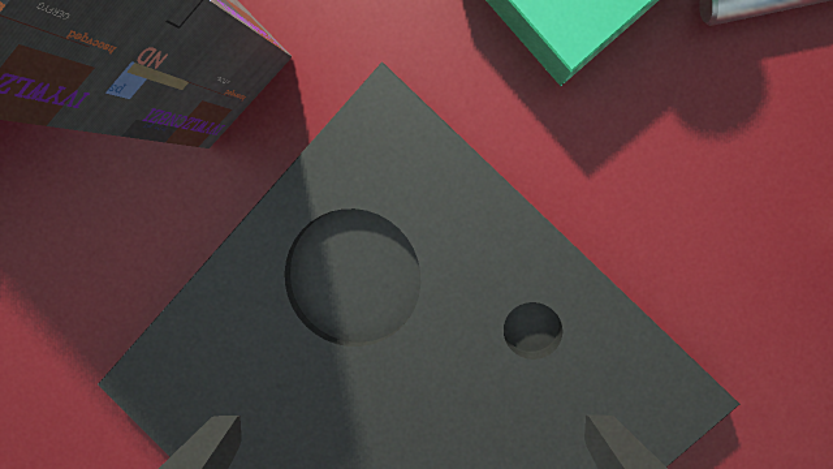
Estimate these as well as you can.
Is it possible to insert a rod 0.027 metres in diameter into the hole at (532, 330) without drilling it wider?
No.

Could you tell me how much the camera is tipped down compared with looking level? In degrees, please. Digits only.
81

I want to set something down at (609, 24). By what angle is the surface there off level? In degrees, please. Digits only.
1

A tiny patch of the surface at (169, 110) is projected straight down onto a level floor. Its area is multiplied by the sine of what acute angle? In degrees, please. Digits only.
0

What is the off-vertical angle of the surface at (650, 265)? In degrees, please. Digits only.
90

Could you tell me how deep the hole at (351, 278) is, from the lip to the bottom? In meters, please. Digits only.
0.005

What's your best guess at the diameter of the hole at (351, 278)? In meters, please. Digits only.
0.041

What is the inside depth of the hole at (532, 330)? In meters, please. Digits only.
0.007

